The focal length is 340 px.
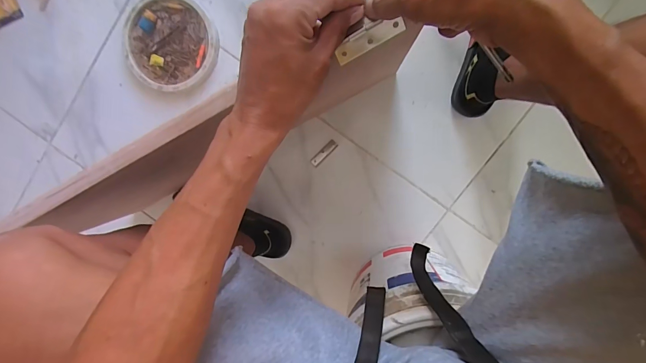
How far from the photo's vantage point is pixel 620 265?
0.241m

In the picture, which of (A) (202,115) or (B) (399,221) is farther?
(B) (399,221)

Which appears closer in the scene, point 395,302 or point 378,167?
point 395,302

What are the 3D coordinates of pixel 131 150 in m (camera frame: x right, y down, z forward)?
(-0.184, -0.030, 0.325)

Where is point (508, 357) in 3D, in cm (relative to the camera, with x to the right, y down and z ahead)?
(16.6, 15.7, 29.9)

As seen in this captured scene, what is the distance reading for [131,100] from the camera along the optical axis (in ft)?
2.368

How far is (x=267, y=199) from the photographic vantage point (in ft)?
2.316

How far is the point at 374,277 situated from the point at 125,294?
44.1cm

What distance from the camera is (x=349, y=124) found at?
0.677 m

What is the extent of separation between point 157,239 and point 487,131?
611 millimetres

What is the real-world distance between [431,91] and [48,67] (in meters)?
0.826

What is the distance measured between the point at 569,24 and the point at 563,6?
11 mm

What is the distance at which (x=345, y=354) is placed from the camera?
350 millimetres

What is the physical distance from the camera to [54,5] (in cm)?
73.3

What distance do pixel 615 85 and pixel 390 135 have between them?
49.9cm

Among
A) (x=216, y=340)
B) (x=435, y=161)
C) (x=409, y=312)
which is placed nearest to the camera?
(x=216, y=340)

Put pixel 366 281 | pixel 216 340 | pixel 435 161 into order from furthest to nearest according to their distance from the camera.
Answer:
pixel 435 161, pixel 366 281, pixel 216 340

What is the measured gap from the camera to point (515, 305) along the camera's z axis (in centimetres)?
30.3

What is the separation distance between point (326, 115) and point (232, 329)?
1.516 ft

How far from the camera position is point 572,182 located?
10.69 inches

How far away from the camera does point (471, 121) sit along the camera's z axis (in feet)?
2.122

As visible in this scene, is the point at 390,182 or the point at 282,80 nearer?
the point at 282,80

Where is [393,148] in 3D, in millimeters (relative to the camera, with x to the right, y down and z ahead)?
(141, -67, 676)
